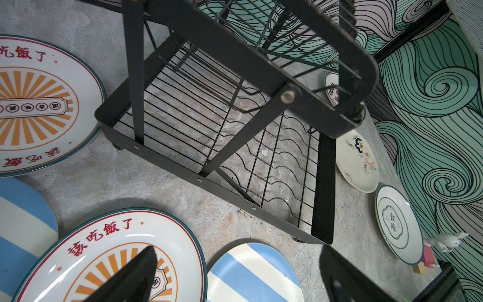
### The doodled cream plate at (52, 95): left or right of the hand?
Measured against the claw, the doodled cream plate at (52, 95) lies left.

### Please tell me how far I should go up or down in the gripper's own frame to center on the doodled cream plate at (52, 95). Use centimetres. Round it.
In gripper coordinates, the vertical correction needed to align with the doodled cream plate at (52, 95) is 5 cm up.

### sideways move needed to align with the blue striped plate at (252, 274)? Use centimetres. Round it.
The left/right displacement of the blue striped plate at (252, 274) relative to the tool tip is 3 cm to the right.

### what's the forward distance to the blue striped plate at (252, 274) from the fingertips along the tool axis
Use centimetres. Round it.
To be level with the blue striped plate at (252, 274), the gripper must still advance 11 cm.

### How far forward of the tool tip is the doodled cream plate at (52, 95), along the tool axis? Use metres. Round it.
Only counting the approach direction, the doodled cream plate at (52, 95) is forward of the fingertip plane by 0.21 m.

